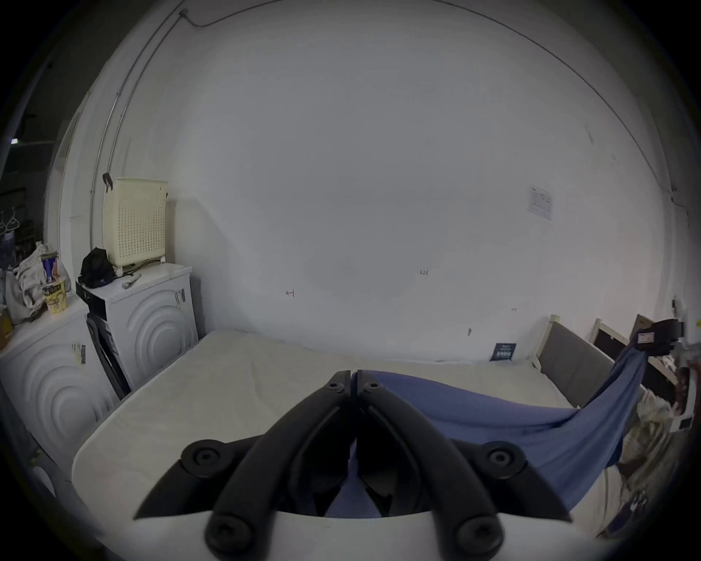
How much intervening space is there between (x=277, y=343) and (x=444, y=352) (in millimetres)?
907

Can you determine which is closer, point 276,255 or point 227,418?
point 227,418

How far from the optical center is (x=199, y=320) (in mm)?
1173

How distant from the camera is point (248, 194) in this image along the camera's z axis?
0.951 m

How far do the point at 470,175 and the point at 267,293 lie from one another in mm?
1212

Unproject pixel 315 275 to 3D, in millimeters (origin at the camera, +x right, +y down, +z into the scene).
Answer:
(-172, -28, 1014)

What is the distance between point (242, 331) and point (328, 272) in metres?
0.600

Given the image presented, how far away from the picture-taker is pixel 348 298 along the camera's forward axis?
40.32 inches

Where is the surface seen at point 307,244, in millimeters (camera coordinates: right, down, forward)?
(-210, -179, 984)

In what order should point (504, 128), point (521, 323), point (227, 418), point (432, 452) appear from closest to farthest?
1. point (432, 452)
2. point (227, 418)
3. point (504, 128)
4. point (521, 323)

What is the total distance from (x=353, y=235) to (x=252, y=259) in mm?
553

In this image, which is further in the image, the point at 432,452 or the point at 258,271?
the point at 258,271

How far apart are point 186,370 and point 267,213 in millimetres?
832

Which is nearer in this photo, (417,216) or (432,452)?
(432,452)

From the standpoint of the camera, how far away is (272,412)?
23.01 inches

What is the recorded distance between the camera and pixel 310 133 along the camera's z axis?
851mm

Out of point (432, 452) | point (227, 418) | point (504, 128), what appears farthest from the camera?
point (504, 128)

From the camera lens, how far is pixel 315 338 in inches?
43.04

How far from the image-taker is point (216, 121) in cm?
85.0

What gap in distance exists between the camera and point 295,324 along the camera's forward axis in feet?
3.565

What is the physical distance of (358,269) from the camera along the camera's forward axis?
98.7 centimetres

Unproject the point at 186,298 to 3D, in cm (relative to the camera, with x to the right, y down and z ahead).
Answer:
(-92.7, 9.8, 93.1)

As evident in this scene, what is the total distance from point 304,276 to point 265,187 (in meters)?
0.506
